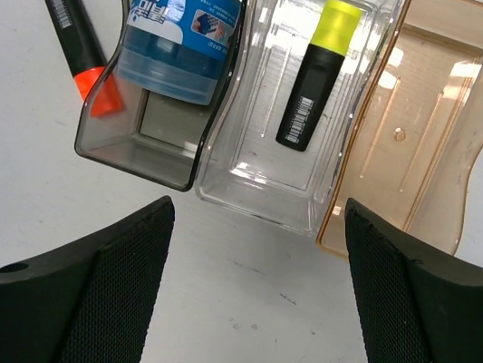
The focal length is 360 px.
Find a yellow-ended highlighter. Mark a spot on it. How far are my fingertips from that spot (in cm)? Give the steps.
Where the fingertips would meet: pixel (258, 205), depth ≈ 14.9 cm
Yellow-ended highlighter: pixel (328, 47), depth ≈ 23.7 cm
Ahead = object depth - fingertip depth = 23.7 - 14.9 = 8.8 cm
Right of the fingertips ≈ 4.3 cm
Down from the fingertips ≈ -9.6 cm
Straight-line distance = sqrt(ahead^2 + right^2 + down^2) = sqrt(8.8^2 + 4.3^2 + (-9.6)^2) = 13.7 cm
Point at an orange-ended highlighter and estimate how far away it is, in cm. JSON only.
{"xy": [78, 40], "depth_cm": 26.1}
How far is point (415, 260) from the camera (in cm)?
8.4
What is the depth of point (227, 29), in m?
0.219
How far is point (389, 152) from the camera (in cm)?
26.6
